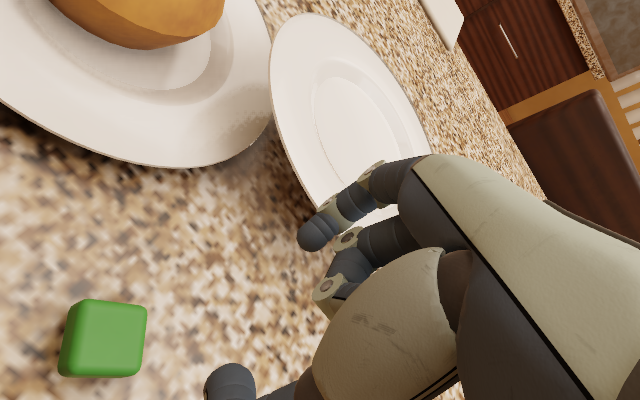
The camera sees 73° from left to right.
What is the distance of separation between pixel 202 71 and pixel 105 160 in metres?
0.090

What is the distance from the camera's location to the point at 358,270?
142 mm

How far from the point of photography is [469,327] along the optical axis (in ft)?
0.230

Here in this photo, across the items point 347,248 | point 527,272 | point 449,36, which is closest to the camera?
point 527,272

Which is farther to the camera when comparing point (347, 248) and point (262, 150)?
point (262, 150)

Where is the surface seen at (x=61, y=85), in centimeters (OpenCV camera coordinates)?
(-11.2, -5.0, 19.0)

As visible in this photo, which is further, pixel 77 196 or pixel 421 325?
pixel 77 196

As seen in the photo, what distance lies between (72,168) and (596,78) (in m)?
3.212

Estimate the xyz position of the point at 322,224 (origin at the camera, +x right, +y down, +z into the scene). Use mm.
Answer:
(1, 9, 164)

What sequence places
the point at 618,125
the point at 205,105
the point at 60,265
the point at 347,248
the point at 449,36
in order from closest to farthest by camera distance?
the point at 347,248
the point at 60,265
the point at 205,105
the point at 449,36
the point at 618,125

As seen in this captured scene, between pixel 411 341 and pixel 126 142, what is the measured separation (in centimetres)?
17.3

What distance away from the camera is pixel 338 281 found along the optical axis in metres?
0.135

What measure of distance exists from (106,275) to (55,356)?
3.7 cm

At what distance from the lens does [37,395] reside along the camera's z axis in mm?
158

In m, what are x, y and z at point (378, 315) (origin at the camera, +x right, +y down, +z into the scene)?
(0.011, 0.021, 0.081)

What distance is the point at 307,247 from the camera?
16.5 centimetres

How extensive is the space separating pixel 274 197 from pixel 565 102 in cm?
85.4

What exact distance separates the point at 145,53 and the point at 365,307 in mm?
214

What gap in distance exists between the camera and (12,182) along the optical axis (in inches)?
6.89

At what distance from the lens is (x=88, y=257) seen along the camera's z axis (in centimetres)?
18.7

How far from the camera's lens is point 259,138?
294mm

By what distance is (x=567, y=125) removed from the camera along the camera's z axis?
0.913 m

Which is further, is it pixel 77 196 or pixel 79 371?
pixel 77 196
